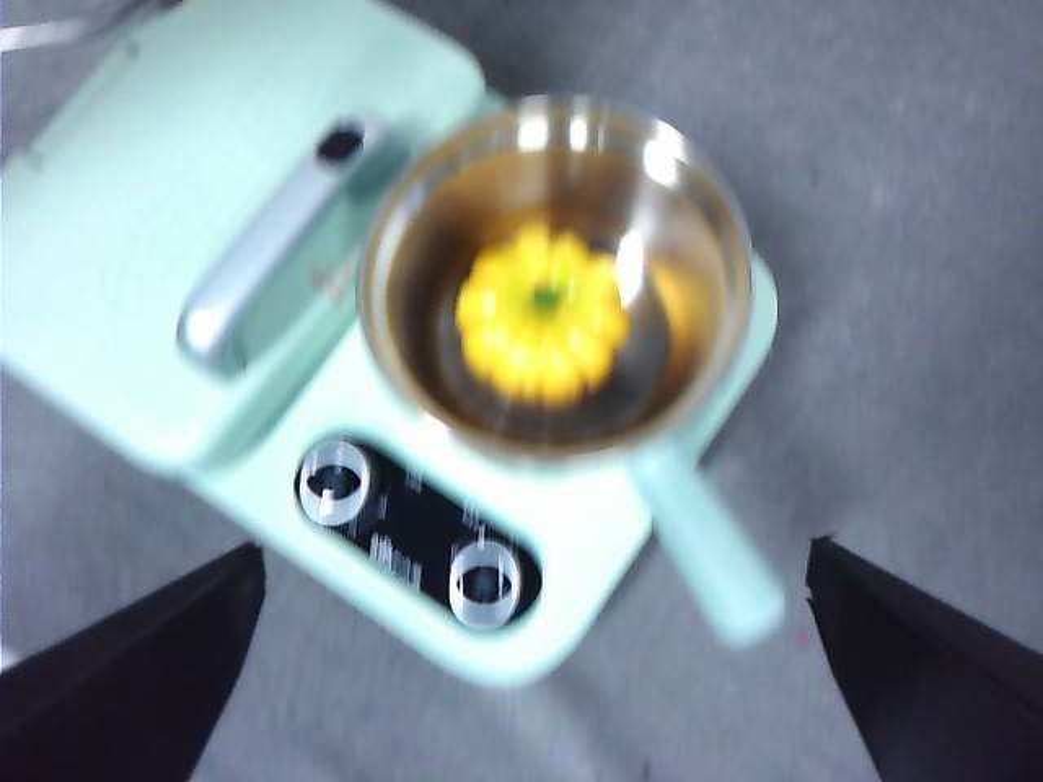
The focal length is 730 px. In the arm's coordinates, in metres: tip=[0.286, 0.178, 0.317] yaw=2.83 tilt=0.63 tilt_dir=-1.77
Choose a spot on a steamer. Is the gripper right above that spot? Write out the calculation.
Steamer: at (437, 351)
Spot straight below the gripper: (569, 574)
Offset right in the picture ≈ -0.055 m
Offset up in the picture ≈ 0.092 m
Picture right, in the arm's axes = (cos(yaw), sin(yaw)) = (cos(2.83), sin(2.83)) = (-0.952, 0.307)
Picture up, in the arm's axes = (-sin(yaw), cos(yaw)) = (-0.307, -0.952)
Move = offset right · picture right + offset up · picture up = -0.055 · (-0.952, 0.307) + 0.092 · (-0.307, -0.952) = (0.024, -0.104) m
New position = tip + move = (0.286, 0.178) + (0.024, -0.104) = (0.310, 0.074) m
Length of the move = √(0.024² + (-0.104)²) = 0.107 m
Lined up (within 0.02 m)? 0.107 ≥ 0.02, so no
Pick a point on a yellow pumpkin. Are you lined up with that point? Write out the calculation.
Yellow pumpkin: at (541, 315)
Spot straight below the gripper: (569, 574)
Offset right in the picture ≈ -0.010 m
Offset up in the picture ≈ 0.107 m
Picture right, in the arm's axes = (cos(yaw), sin(yaw)) = (cos(2.83), sin(2.83)) = (-0.952, 0.307)
Picture up, in the arm's axes = (-sin(yaw), cos(yaw)) = (-0.307, -0.952)
Move = offset right · picture right + offset up · picture up = -0.010 · (-0.952, 0.307) + 0.107 · (-0.307, -0.952) = (-0.023, -0.105) m
New position = tip + move = (0.286, 0.178) + (-0.023, -0.105) = (0.263, 0.073) m
Length of the move = √((-0.023)² + (-0.105)²) = 0.107 m
Lined up (within 0.02 m)? 0.107 ≥ 0.02, so no
